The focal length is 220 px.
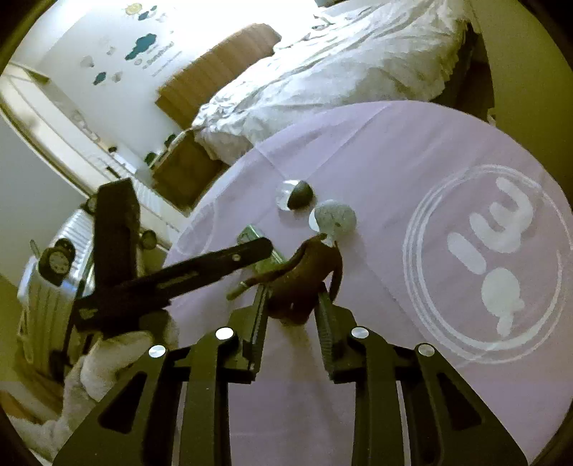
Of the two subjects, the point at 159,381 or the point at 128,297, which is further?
the point at 128,297

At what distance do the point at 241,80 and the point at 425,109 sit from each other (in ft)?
6.97

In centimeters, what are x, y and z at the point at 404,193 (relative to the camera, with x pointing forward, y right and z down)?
(17.7, 10.4, -4.0)

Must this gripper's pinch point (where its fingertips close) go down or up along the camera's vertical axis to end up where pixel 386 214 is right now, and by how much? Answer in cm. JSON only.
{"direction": "up", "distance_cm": 5.7}

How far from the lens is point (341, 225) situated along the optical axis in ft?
0.60

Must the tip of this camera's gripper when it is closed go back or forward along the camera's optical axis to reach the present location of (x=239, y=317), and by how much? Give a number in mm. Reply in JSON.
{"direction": "back", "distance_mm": 36}

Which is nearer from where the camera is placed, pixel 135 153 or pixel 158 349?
pixel 158 349

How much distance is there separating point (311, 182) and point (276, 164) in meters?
0.09

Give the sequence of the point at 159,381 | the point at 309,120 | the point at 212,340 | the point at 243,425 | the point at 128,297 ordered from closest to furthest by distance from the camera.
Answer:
the point at 159,381 < the point at 212,340 < the point at 128,297 < the point at 243,425 < the point at 309,120

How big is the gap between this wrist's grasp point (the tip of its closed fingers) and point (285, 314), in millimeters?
15

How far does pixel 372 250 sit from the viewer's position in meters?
0.17

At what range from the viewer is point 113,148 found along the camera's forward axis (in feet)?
5.31

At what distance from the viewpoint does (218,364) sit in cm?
6.3

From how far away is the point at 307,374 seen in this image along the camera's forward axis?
14.8 centimetres

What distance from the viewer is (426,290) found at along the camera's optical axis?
0.432 ft

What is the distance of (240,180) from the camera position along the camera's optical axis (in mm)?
352

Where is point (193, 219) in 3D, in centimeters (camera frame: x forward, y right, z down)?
(37.7, -17.5, -3.5)

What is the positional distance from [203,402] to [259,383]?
14.3cm

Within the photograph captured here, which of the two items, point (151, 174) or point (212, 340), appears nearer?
point (212, 340)

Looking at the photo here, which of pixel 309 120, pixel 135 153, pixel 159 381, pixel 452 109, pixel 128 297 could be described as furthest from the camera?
pixel 135 153

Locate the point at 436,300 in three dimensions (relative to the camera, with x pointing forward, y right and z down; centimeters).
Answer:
(12.4, 10.1, 4.3)

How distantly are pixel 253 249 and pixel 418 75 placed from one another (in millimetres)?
737

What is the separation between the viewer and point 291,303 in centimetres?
11.5

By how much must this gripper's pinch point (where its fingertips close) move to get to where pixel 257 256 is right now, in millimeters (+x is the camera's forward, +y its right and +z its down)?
(50, -27, -22)

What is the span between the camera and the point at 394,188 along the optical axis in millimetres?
186

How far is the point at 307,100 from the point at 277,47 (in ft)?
7.27

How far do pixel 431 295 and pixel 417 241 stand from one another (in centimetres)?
4.5
